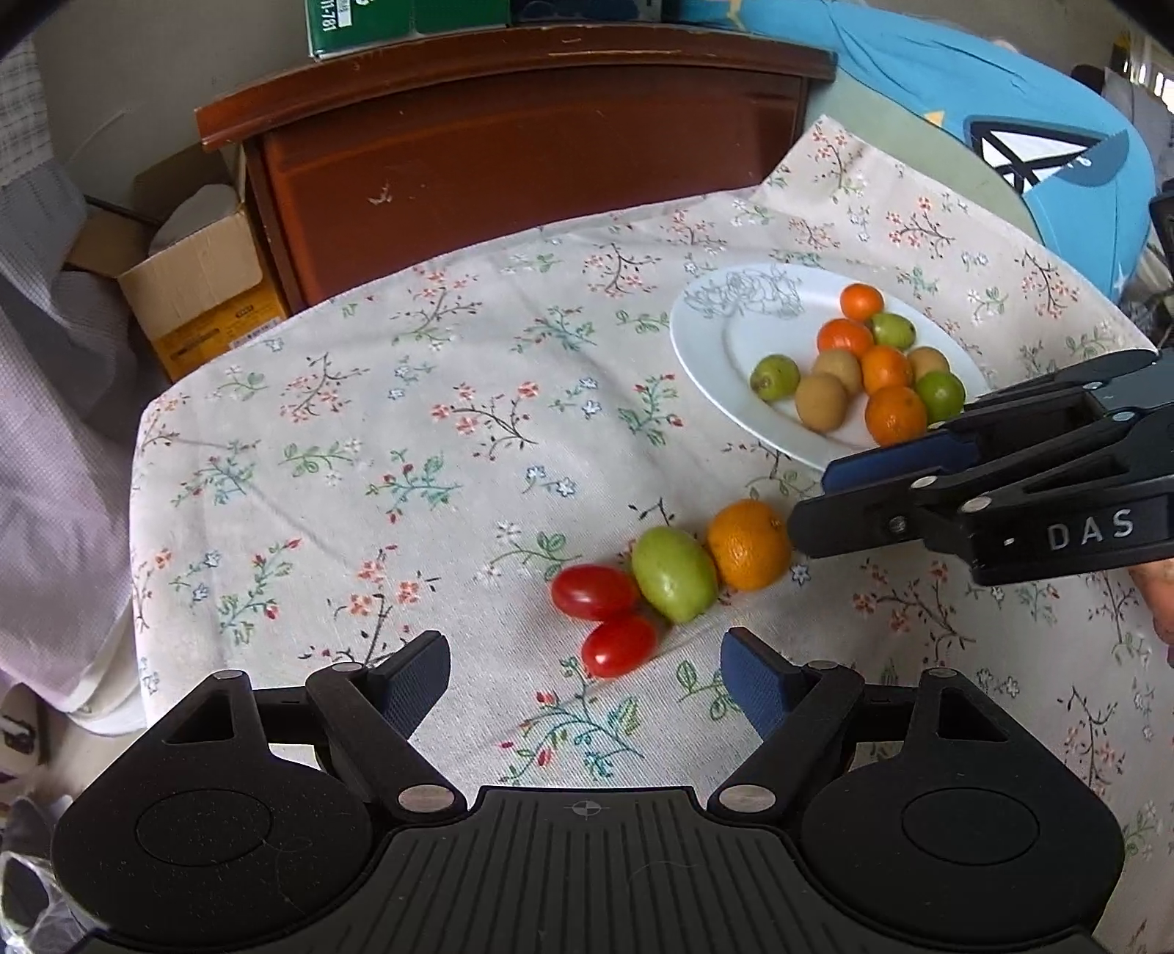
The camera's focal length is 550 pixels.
To be placed on the red cherry tomato at (588, 591), does the white plate at (735, 316) have to go down or up in the frame?
Down
to bring the white plate at (735, 316) to the red cherry tomato at (588, 591), closer to camera or farther from camera?
Closer
Is the red cherry tomato at (588, 591) narrow enough for a 40mm grip? Yes or no?
Yes
Compared with the floral cloth at (486, 419), is the green fruit at (674, 571) further right or left in the photo?
Right
